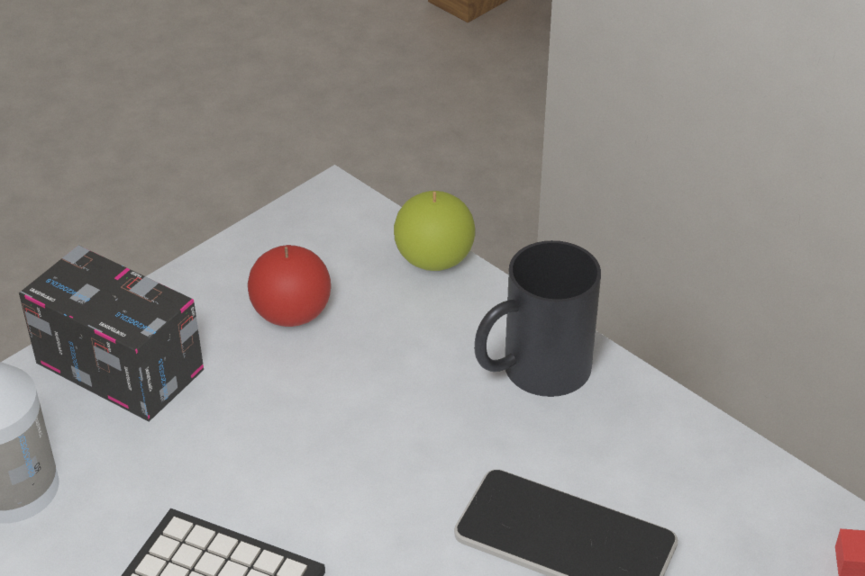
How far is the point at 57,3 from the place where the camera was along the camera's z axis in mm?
3412

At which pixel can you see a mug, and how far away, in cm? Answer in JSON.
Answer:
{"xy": [544, 325], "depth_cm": 118.8}

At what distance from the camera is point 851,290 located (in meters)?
1.52

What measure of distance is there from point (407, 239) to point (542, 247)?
0.482ft

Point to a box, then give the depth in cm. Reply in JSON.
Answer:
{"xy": [113, 331], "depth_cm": 118.0}

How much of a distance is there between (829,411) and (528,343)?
0.56 meters

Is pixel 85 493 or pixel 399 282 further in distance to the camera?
pixel 399 282

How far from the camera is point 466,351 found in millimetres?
1280

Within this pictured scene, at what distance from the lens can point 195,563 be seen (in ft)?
3.60

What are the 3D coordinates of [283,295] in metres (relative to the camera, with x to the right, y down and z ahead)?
(-0.124, 0.006, 1.258)

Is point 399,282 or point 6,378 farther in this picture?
point 399,282

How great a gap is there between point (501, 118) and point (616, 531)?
202.9 centimetres

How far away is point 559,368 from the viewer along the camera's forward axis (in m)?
1.22

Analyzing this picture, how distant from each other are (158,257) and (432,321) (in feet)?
5.08

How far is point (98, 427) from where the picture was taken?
3.991 feet

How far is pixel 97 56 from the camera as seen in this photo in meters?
3.25

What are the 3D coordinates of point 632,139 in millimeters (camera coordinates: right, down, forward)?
(217, -161, 1644)

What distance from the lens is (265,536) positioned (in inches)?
44.66

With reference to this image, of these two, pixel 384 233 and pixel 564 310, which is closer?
pixel 564 310
